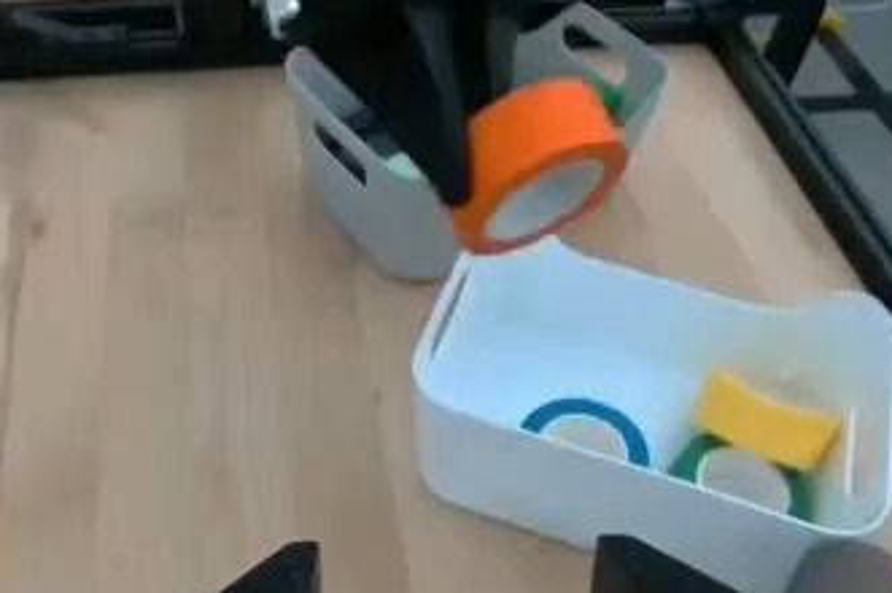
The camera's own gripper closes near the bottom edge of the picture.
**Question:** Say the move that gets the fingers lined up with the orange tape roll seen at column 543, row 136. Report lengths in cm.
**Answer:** Right by 4.1 cm, up by 4.4 cm

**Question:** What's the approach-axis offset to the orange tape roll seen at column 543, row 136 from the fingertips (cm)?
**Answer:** ~18.4 cm

